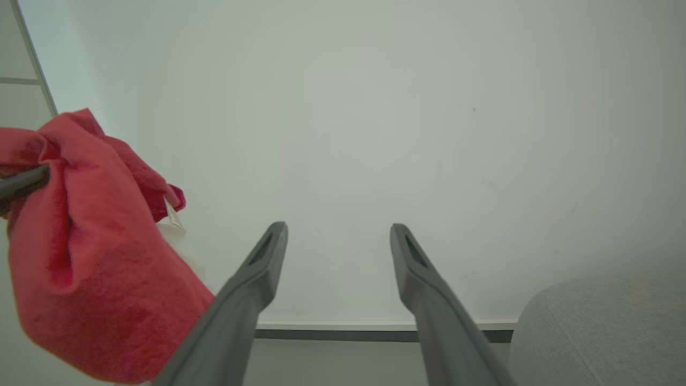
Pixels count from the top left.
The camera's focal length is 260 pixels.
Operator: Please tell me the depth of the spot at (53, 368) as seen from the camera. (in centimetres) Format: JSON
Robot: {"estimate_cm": 57.5}
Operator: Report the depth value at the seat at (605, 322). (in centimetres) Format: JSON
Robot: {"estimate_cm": 28.8}
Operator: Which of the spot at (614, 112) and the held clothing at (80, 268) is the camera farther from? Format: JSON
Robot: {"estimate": "spot at (614, 112)"}
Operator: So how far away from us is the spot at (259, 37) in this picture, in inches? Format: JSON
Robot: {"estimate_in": 22.7}
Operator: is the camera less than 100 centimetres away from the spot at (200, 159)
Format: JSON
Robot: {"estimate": true}
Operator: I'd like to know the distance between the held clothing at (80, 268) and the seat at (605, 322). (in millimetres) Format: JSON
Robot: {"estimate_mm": 482}
